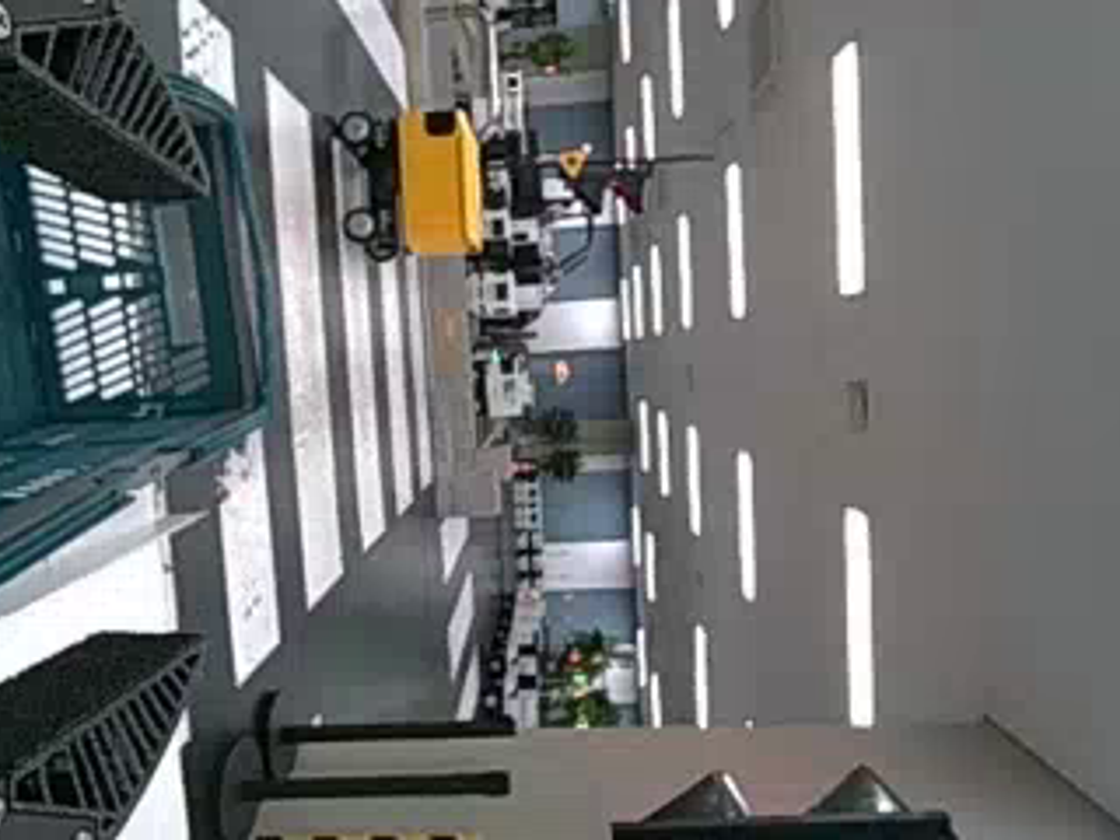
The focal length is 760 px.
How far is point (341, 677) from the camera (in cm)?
361.8
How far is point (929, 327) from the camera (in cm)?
321.4
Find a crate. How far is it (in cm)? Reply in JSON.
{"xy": [64, 306], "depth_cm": 49.4}
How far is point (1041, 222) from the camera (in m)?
2.456
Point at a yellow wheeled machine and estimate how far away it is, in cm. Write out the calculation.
Location: (414, 148)
Endpoints: (404, 112), (415, 252)
Apparent span = sqrt((415 - 404)**2 + (252 - 112)**2) = 140 px
Physical span ~ 73.9 cm
Distance from the camera = focal length * physical span / apparent span = 760 * 73.9 / 140 = 401.2 cm
